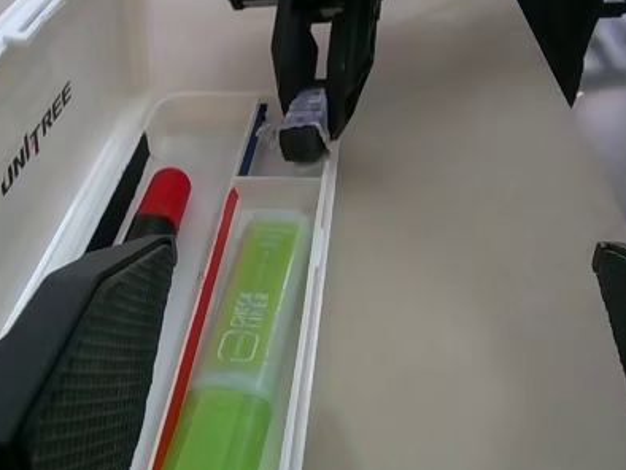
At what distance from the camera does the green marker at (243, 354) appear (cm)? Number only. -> 19.9
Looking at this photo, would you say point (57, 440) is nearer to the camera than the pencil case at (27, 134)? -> yes
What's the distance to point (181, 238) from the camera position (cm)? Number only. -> 25.2
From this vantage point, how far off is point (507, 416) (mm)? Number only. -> 185
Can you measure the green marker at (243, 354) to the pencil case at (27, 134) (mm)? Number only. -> 96
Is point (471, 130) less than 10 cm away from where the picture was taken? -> no
